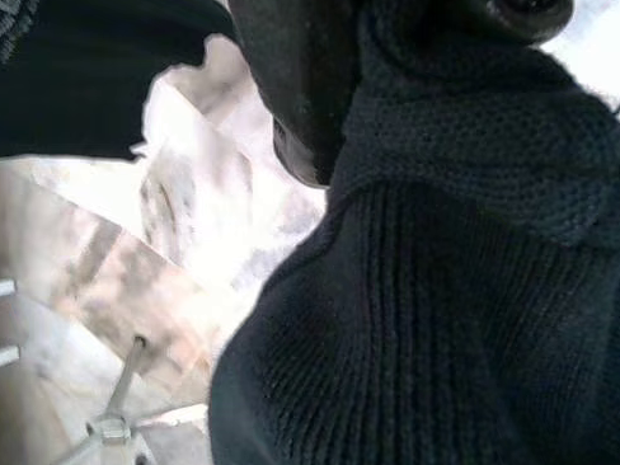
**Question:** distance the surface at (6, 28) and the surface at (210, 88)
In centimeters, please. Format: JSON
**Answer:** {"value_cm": 47.5}

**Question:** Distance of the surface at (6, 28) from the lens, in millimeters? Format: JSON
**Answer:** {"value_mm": 565}

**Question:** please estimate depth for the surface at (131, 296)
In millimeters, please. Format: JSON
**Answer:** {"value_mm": 1177}

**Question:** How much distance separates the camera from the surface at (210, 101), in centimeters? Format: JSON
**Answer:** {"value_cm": 101.9}

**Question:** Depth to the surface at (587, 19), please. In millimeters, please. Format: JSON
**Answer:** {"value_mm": 715}

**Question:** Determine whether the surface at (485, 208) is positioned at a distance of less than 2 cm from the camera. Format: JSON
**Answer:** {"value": false}

